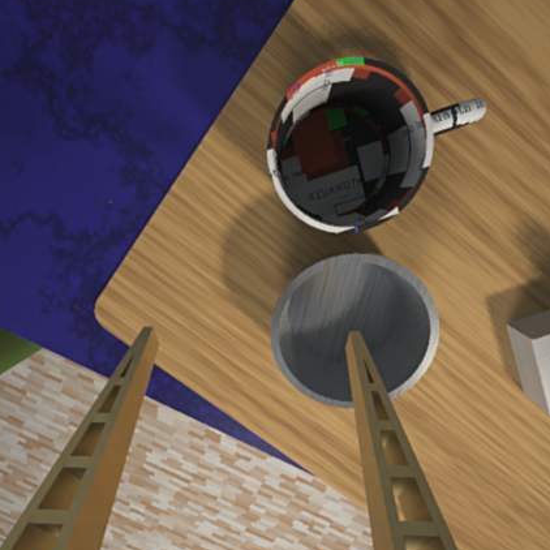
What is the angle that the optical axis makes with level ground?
Approx. 76 degrees.
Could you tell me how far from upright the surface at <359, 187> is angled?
Approx. 90 degrees.
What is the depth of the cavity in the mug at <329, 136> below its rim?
Approx. 0.068 meters.
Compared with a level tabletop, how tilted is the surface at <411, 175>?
Approx. 89 degrees.
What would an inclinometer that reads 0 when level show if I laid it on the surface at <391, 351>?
Approx. 78 degrees.
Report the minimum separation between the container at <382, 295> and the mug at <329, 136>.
Approx. 0.015 meters.
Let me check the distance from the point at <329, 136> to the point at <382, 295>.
Approx. 0.110 meters.
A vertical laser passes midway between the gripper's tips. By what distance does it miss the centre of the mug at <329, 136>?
Approx. 0.084 meters.
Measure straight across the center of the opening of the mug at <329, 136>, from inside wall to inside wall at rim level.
Approx. 0.067 meters.
